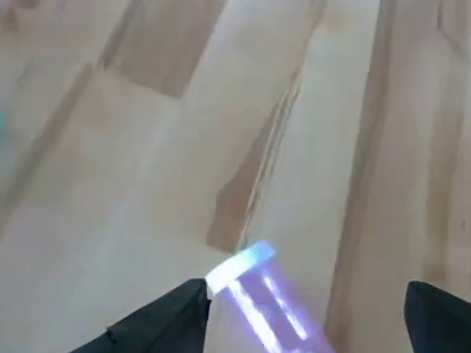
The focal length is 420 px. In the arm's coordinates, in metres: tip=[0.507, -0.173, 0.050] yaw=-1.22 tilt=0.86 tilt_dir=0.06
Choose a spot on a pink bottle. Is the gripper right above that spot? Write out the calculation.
Pink bottle: at (246, 281)
Where the gripper would land: (268, 335)
Error right in the image ≈ -0.010 m
Error up in the image ≈ 0.017 m
Image right, in the arm's axes = (cos(yaw), sin(yaw)) = (cos(-1.22), sin(-1.22)) = (0.344, -0.939)
Image up, in the arm's axes = (-sin(yaw), cos(yaw)) = (0.939, 0.344)
Move = error right × image right + error up × image up = -0.010 × (0.344, -0.939) + 0.017 × (0.939, 0.344) = (0.013, 0.015) m
New position = tip + move = (0.507, -0.173) + (0.013, 0.015) = (0.520, -0.158) m
Distance to move = √(0.013² + 0.015²) = 0.01985 m
Lined up (within 0.02 m)? 0.01985 < 0.02, so yes
